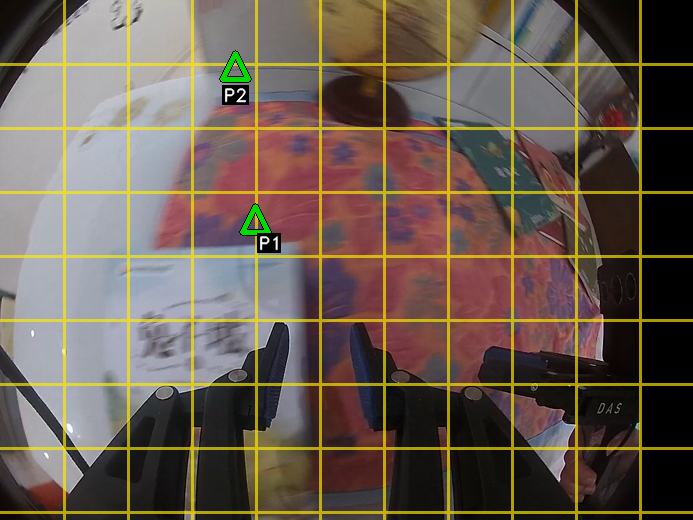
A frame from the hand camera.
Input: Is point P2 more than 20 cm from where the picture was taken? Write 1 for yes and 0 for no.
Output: 1
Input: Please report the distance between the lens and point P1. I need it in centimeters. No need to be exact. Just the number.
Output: 22
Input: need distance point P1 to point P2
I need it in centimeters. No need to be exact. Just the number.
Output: 33
